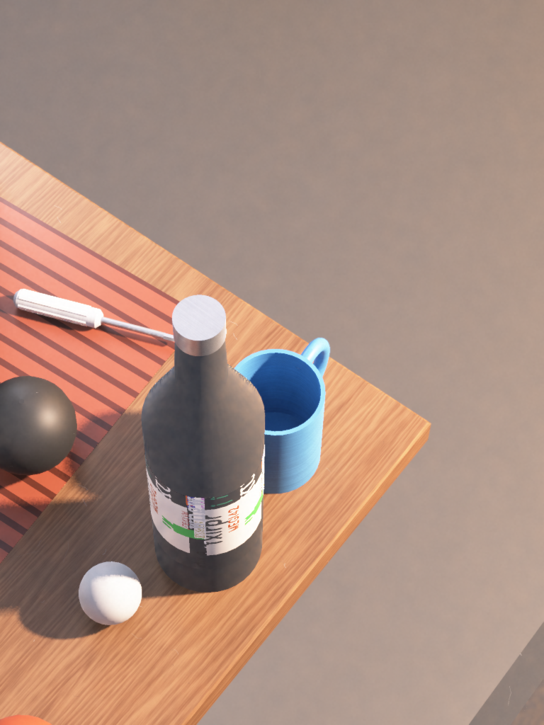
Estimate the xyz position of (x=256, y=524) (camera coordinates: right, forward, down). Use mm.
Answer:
(-10, 1167, 108)

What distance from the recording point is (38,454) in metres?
1.213

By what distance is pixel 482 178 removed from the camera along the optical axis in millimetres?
2561

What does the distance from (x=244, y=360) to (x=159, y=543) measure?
0.138m

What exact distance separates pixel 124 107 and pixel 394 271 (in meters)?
0.490

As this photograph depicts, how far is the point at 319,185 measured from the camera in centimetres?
255.0

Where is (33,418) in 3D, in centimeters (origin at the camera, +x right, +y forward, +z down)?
(-16.4, 120.6, 3.8)

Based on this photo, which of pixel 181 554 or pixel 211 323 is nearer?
pixel 211 323

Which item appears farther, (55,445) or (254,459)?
(55,445)

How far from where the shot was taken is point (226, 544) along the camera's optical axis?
1.151 m

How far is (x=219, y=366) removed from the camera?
100.2cm

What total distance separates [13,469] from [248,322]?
0.723 ft

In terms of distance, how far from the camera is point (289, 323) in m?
2.430

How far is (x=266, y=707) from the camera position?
2.150 metres

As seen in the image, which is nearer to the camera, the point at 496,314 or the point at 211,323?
the point at 211,323

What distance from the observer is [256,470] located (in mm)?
1096

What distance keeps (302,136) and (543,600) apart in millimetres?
794
